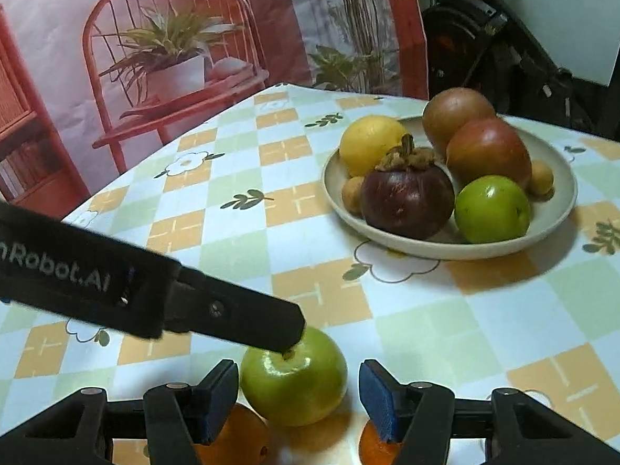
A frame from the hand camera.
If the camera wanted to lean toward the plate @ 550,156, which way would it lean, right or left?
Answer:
Right.
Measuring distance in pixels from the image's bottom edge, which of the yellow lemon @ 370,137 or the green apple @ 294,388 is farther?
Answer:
The yellow lemon.
